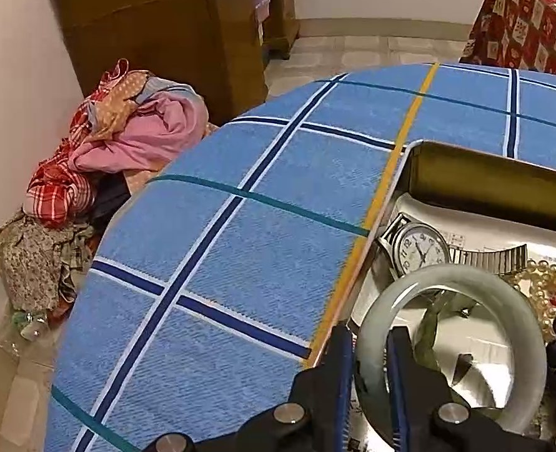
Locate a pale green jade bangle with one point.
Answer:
[525, 346]

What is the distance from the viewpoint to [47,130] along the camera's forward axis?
1.04 meters

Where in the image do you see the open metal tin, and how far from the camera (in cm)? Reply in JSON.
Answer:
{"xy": [525, 184], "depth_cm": 17.6}

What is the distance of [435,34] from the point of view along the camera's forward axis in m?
1.88

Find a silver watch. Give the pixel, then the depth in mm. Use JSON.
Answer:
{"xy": [418, 246], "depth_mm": 173}

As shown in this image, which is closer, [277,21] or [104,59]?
[104,59]

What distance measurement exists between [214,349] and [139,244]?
87 millimetres

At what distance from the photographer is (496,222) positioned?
0.639ft

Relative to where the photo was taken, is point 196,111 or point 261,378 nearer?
point 261,378

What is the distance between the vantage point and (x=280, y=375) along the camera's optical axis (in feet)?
0.51

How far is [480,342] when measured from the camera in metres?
0.15

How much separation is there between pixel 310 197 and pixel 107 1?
1.11 meters

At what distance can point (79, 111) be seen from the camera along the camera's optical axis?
3.426 feet

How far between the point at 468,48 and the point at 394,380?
58.76 inches

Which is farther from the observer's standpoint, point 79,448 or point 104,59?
point 104,59

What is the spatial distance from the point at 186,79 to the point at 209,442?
1.19m

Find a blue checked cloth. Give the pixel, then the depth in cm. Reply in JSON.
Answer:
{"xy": [250, 259], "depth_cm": 20.1}

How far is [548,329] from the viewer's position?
141mm

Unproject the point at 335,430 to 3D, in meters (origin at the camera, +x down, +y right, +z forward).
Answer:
(0.044, 0.010, 0.074)

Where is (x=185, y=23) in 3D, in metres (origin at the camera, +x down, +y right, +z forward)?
(-0.569, -0.293, 0.975)

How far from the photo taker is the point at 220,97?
1159 millimetres
